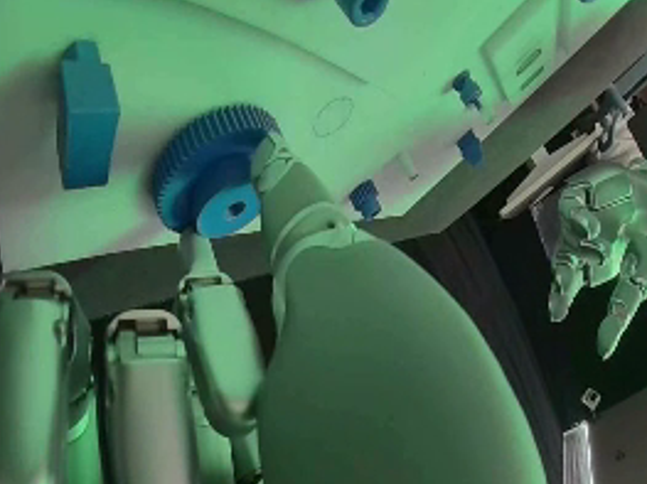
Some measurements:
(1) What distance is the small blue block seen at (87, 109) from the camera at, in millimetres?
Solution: Approximately 58 millimetres.
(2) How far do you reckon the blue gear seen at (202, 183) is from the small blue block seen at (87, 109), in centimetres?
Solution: Approximately 6 centimetres.
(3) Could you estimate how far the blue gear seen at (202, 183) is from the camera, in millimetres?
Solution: Approximately 120 millimetres.
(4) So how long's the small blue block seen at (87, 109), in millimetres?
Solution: Approximately 30 millimetres.
